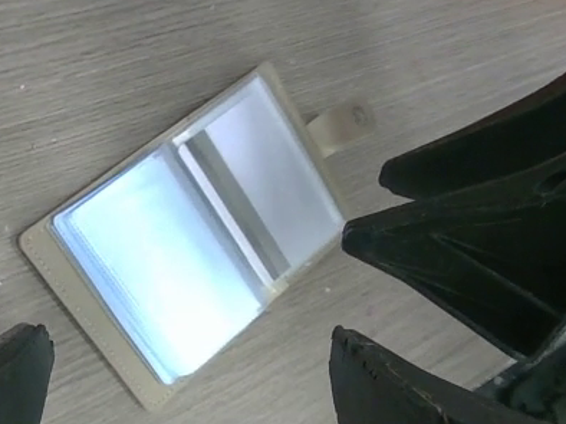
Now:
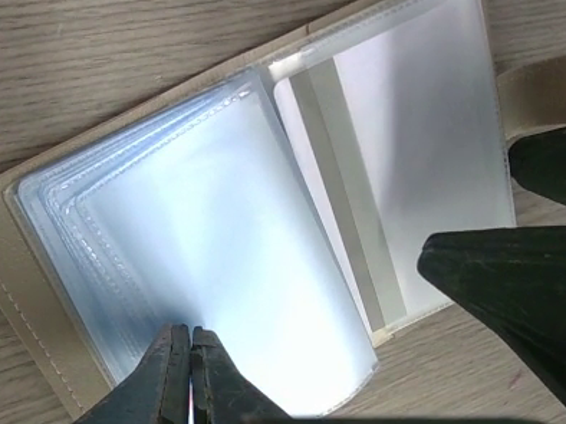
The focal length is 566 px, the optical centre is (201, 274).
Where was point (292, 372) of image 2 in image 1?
[201, 337]
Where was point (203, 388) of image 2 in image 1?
on the gripper
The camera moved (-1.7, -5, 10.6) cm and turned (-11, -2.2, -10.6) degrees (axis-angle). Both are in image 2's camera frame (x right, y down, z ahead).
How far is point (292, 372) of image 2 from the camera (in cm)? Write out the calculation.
In image 1: (201, 337)
Lens distortion: small
Corrected for the turn = (201, 337) rotated by (11, 2.2, 10.6) degrees = (221, 230)
Parallax in y = 230 - 372 = -142 px
Pixels from centre = 230 - 274 = -44 px
Depth = (focal length · move down - pixels from centre · move ahead) / parallax = (566 · (-5) - (-44) · 10.6) / (-142) = (-2830 - (-466.4)) / (-142) = -2363.6 / (-142) = 16.6 cm
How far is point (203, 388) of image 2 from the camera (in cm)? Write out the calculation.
In image 1: it moves with the camera, so can't triangulate
Depth ≈ 10.1 cm
